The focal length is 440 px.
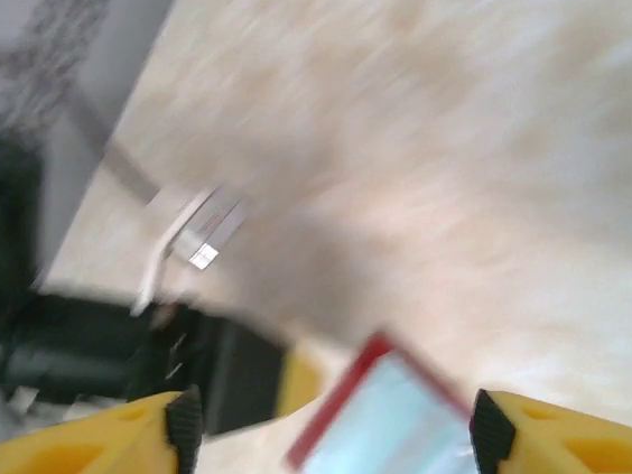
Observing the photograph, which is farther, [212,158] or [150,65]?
[150,65]

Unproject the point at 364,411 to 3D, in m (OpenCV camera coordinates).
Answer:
(0.029, 0.103, 0.255)

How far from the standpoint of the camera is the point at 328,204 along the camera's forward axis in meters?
0.323

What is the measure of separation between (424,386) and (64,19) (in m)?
0.571

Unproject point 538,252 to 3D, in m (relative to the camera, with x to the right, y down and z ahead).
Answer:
(0.119, 0.008, 0.231)

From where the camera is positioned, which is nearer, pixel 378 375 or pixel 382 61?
pixel 378 375

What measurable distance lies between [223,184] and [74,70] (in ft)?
1.014

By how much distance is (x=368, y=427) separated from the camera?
24.9cm

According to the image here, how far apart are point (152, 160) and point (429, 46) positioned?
309mm

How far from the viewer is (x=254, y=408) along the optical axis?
0.205 meters

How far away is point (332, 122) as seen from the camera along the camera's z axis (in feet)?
1.127

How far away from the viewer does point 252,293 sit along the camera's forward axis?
1.125 feet

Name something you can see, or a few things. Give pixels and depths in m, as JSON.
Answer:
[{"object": "wallet", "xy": [388, 433], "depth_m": 0.241}]

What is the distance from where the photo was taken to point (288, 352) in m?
0.215

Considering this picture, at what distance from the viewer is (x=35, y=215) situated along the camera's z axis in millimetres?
190

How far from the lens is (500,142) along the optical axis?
261mm

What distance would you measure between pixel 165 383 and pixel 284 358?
0.055m

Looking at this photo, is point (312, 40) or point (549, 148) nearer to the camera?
point (549, 148)
